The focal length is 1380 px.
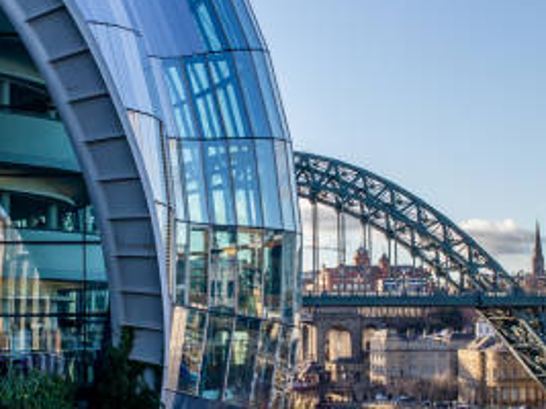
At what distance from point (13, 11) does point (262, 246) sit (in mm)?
7143

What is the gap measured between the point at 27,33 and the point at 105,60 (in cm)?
137

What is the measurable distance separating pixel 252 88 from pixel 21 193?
4.89 meters

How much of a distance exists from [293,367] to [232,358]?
3.13 metres

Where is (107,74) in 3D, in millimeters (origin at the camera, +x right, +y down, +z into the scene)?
(-2782, -2181, 23197)

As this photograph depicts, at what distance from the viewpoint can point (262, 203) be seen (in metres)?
27.2

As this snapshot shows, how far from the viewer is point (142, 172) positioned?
2374 centimetres

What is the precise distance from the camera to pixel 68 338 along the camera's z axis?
26.6m

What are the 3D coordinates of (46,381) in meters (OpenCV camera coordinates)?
(-3.63, 2.82, 22.09)

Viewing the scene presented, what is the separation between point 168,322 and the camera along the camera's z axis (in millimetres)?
24517

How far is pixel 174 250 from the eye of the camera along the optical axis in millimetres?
24868

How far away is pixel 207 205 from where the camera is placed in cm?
2596

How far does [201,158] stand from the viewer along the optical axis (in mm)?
26015

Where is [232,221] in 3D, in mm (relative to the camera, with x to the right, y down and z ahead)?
(-784, 332, 26482)

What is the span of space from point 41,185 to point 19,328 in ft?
9.09

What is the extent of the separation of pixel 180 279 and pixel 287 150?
165 inches

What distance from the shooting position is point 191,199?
25598mm

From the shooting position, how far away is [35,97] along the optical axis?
87.6ft
